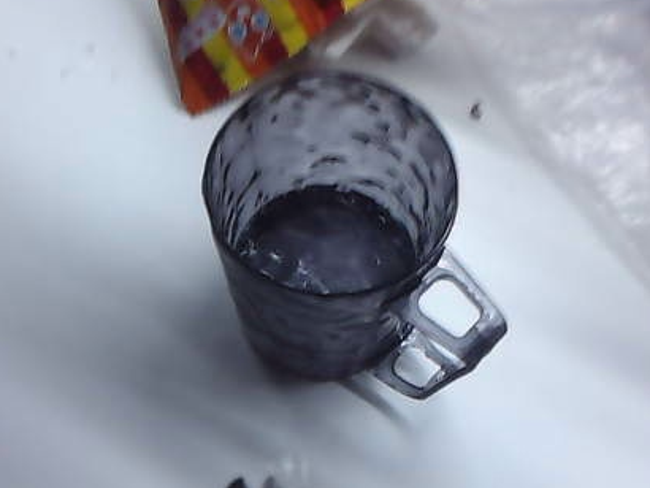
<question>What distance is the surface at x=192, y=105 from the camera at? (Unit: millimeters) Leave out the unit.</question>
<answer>332</answer>
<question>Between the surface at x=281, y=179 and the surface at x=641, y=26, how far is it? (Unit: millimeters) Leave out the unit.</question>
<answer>196</answer>
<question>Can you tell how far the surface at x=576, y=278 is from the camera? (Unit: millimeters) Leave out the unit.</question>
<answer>306</answer>
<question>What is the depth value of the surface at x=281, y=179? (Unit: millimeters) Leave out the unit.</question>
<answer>274</answer>
